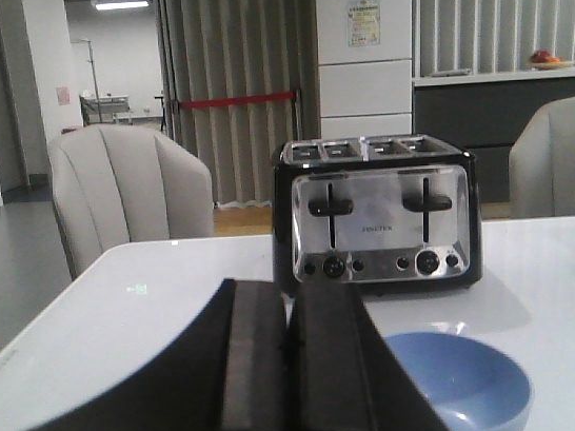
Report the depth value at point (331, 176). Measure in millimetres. 603
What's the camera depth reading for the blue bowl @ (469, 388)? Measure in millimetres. 433
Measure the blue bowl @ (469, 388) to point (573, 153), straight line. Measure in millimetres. 1474
